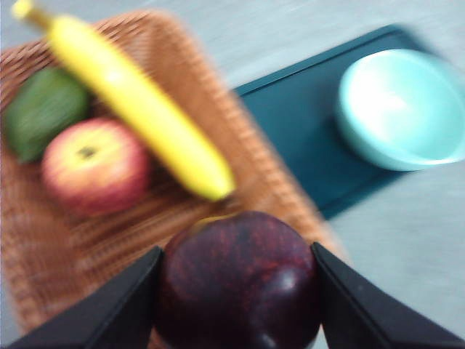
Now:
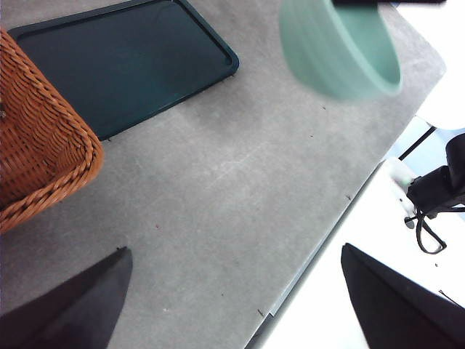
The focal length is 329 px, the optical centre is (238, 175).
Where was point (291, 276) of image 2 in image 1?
out of view
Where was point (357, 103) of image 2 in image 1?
out of view
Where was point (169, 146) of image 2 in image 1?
[397, 238]
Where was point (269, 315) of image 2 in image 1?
out of view
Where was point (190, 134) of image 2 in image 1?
[424, 222]
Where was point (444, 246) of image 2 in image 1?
out of view
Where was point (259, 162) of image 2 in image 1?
out of view
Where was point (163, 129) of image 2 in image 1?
[389, 213]
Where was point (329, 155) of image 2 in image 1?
out of view
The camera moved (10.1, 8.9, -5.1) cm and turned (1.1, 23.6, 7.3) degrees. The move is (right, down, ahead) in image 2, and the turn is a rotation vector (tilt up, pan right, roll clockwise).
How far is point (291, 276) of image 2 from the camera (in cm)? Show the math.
Same point in image 1: out of view, so can't triangulate
Depth by eye ~ 38.2 cm
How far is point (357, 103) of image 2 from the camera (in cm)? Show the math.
Same point in image 1: out of view, so can't triangulate
Depth by eye ~ 59.8 cm
